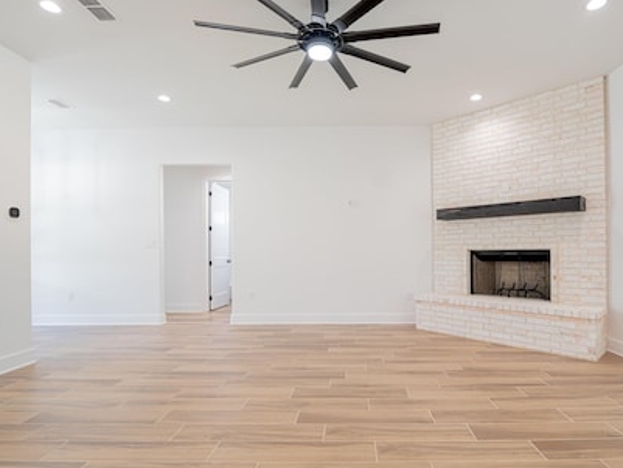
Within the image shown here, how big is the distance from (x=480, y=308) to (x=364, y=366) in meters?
1.78

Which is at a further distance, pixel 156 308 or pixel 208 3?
pixel 156 308

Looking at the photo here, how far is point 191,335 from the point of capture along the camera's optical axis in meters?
4.88

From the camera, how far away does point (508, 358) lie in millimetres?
3226

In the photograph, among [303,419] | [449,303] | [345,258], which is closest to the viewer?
[303,419]

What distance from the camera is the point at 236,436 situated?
209 cm

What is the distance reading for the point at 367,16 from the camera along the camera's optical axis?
9.08 ft

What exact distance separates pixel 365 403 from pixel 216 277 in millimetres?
5313

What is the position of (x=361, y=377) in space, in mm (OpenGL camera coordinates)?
(444, -1203, -2925)

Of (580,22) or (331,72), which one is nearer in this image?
(580,22)

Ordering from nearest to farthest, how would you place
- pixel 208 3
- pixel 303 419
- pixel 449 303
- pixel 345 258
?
pixel 303 419
pixel 208 3
pixel 449 303
pixel 345 258

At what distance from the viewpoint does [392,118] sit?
4985mm

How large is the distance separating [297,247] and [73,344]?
289cm

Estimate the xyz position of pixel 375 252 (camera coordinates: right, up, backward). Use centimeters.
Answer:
(101, -29, -528)

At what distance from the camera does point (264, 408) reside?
244cm

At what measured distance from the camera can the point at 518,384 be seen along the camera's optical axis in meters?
2.56

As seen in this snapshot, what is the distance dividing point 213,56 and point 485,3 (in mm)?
2416

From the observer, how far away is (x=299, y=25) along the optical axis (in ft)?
7.83

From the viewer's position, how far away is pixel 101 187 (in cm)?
588

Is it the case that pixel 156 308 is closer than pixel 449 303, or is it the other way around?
pixel 449 303

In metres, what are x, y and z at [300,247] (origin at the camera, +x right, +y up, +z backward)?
(-0.10, -0.22, -5.47)

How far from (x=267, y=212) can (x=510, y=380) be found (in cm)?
394

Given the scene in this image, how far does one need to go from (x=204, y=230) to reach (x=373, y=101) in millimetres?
3988
